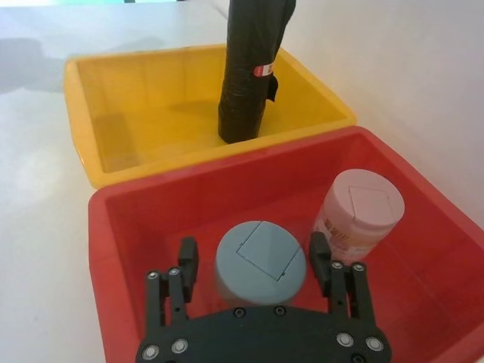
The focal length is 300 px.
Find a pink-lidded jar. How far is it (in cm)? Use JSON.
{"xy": [364, 206], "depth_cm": 19.3}
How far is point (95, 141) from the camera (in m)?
0.222
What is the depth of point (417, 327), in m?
0.222
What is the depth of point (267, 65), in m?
0.272
